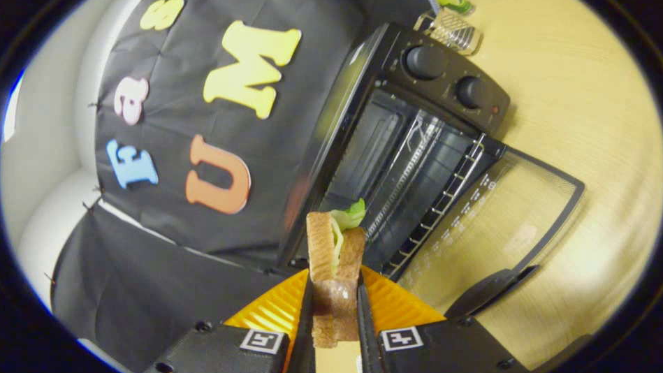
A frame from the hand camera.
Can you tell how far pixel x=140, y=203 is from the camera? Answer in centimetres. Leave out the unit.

91.1

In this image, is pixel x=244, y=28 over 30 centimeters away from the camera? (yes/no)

Yes.

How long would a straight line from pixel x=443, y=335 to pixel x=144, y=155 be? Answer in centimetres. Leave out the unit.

120.4

